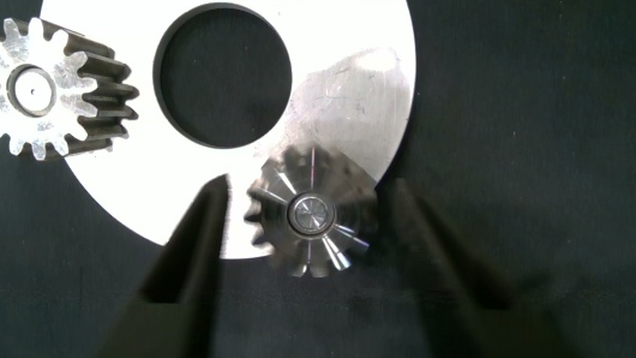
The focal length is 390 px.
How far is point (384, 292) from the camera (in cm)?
16.4
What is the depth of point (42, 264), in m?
0.167
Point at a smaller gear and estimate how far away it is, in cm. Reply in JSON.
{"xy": [312, 194], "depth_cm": 11.3}
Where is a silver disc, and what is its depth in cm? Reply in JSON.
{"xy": [342, 25], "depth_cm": 13.8}
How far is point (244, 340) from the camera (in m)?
0.171
